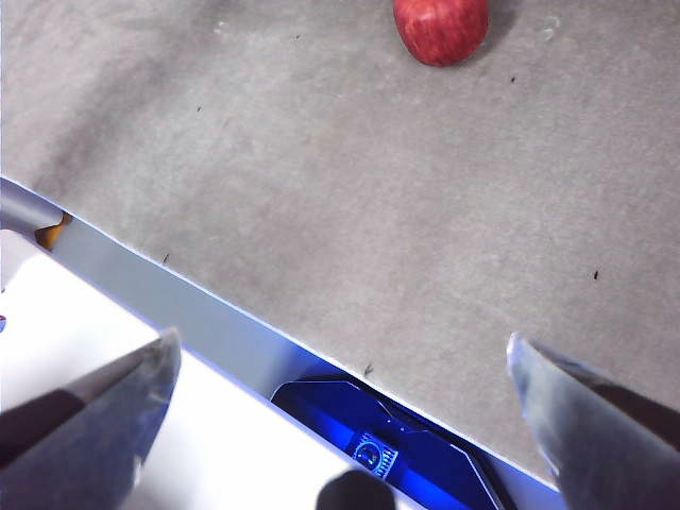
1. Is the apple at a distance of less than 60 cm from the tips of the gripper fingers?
Yes.
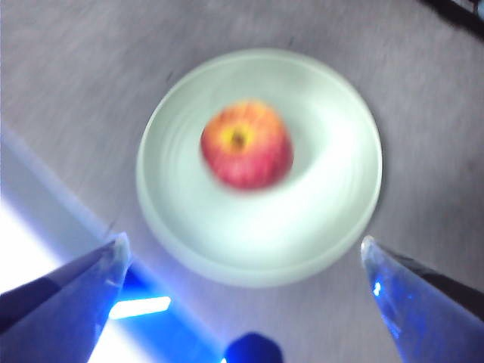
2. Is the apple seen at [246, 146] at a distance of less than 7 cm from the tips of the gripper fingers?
No.
